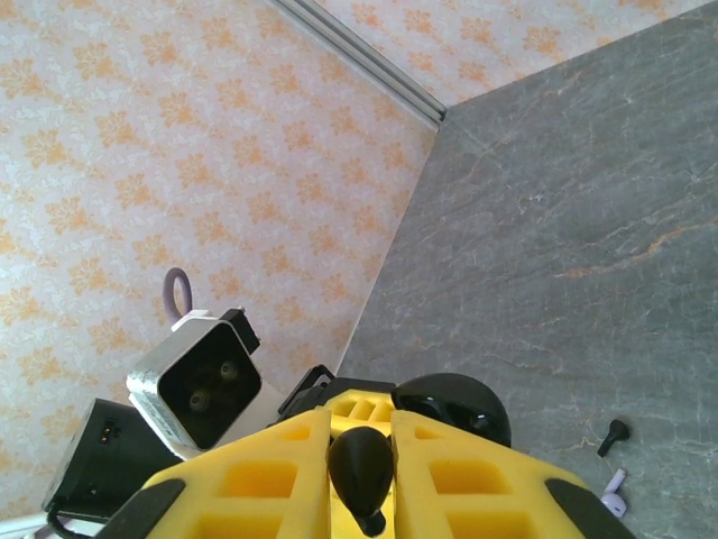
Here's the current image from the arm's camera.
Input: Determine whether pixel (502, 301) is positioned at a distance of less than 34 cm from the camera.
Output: No
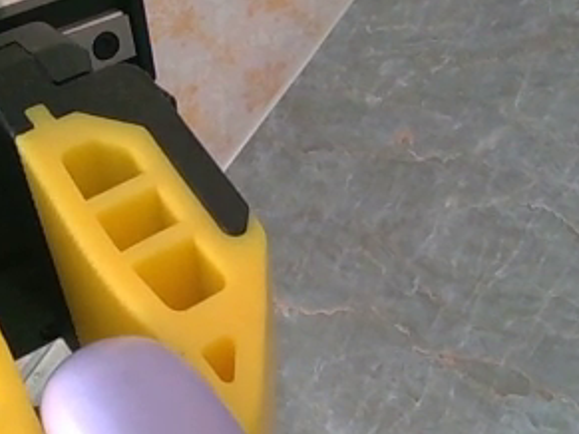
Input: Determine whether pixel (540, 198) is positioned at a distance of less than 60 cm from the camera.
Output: Yes
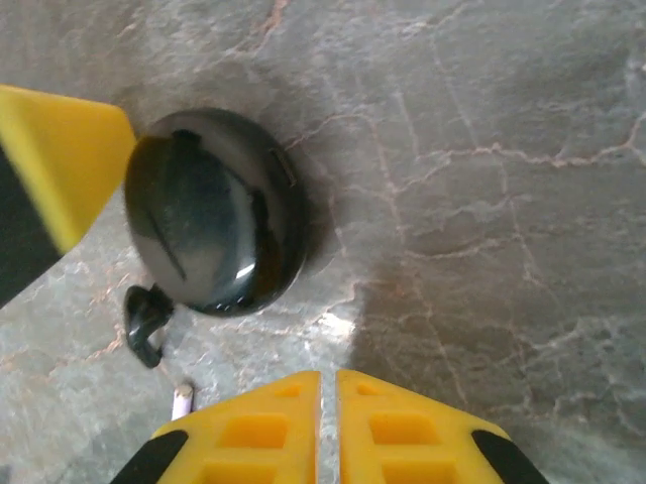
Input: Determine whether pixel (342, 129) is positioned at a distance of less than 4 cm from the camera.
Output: No
